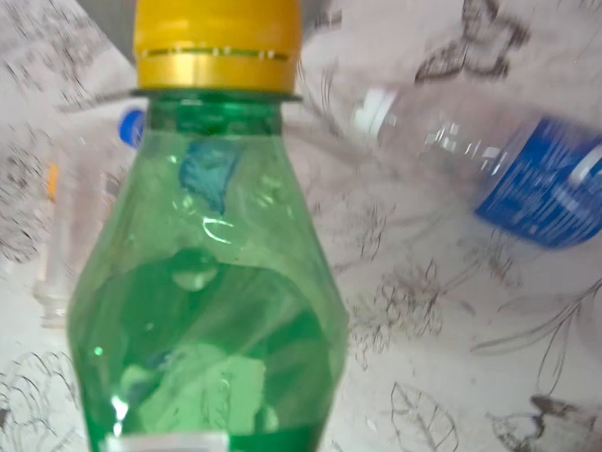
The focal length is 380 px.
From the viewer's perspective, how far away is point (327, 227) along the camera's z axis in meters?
0.293

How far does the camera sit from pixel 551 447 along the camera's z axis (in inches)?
10.52

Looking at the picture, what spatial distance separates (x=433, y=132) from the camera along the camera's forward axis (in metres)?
0.259

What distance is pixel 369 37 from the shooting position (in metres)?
0.323

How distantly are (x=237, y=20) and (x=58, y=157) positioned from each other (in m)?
0.329

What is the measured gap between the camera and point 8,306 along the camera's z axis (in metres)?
0.283

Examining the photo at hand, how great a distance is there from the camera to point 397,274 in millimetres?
286

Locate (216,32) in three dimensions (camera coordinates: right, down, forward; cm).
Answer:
(-1.4, -3.1, 6.2)

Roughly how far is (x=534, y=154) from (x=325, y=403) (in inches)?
8.47

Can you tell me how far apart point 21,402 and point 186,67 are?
33.1 cm

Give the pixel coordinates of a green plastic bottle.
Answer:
[206,248]

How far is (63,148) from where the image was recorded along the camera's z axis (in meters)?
0.311

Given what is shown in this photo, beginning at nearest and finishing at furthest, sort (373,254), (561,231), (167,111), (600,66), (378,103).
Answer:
(167,111), (561,231), (378,103), (373,254), (600,66)

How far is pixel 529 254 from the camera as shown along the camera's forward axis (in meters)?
0.288

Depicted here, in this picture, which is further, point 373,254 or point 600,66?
point 600,66

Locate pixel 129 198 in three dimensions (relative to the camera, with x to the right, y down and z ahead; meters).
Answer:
(-0.031, -0.005, 0.064)

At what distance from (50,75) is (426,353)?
1.295 ft

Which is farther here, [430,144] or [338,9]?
[338,9]
